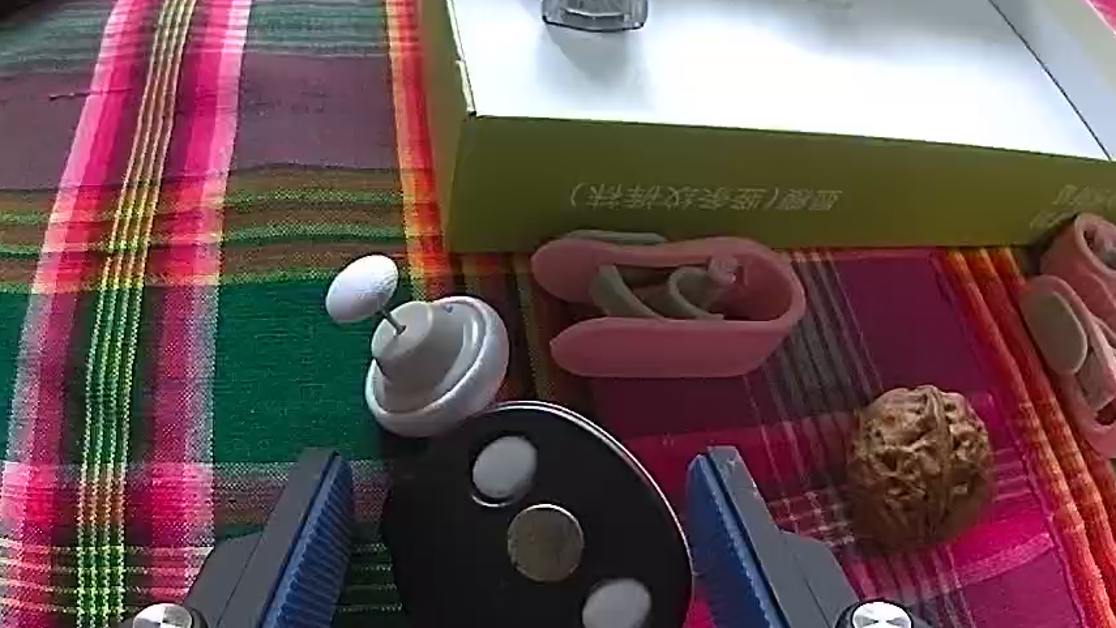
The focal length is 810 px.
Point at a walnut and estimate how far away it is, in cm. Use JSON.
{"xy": [924, 466], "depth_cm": 12.1}
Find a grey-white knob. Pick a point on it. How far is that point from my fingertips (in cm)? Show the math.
Where the fingertips would meet: pixel (516, 471), depth ~ 13.1 cm
Grey-white knob: pixel (435, 368), depth ~ 12.2 cm
Forward = object depth - fingertip depth = 12.2 - 13.1 = -0.9 cm
Right of the fingertips ~ -1.2 cm
Down from the fingertips ~ -1.8 cm
Straight-line distance = sqrt(forward**2 + right**2 + down**2) = sqrt((-0.9)**2 + (-1.2)**2 + (-1.8)**2) = 2.3 cm
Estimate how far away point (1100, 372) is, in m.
0.15
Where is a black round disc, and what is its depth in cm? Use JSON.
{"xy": [539, 558], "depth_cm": 10.1}
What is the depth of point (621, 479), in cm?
10.6
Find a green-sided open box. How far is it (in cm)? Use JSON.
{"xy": [781, 186], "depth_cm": 15.1}
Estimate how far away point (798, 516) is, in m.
0.14
